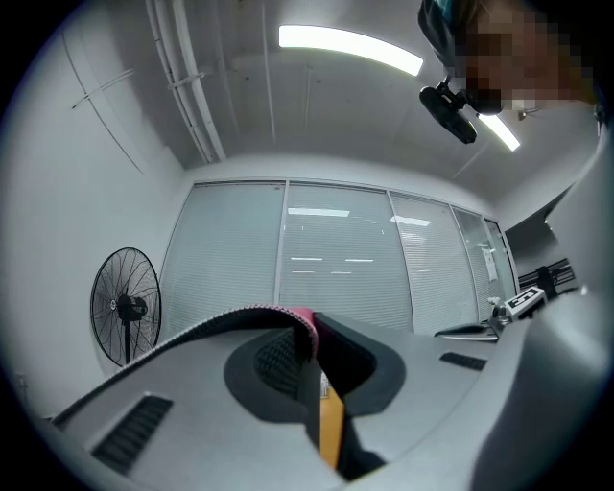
What is the distance between the camera and the spot at pixel 253,277? I need it in metres.
0.985
Tell me the distance from the viewpoint to the spot at pixel 268,204. I need it in metres.
1.224
Along the viewing direction, how far away is the spot at pixel 436,313? I need it in metres.
0.951
I need to know: is the spot at pixel 267,214 over 1.9 m from the camera?
No.
Tell me how far into the scene the spot at pixel 256,213 sits, measured from the camera. I need it in metres.
1.183
please estimate depth for the spot at pixel 438,290
I need it in metres.
1.032
Could you estimate how far the spot at pixel 314,180 is from the camera? I need it in metres.
1.333
